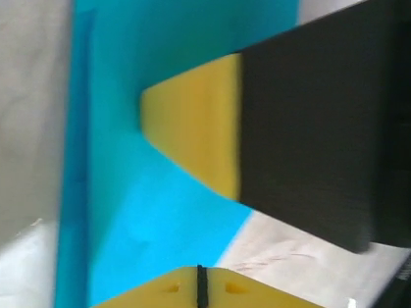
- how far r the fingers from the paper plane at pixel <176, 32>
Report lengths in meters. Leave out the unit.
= 0.075
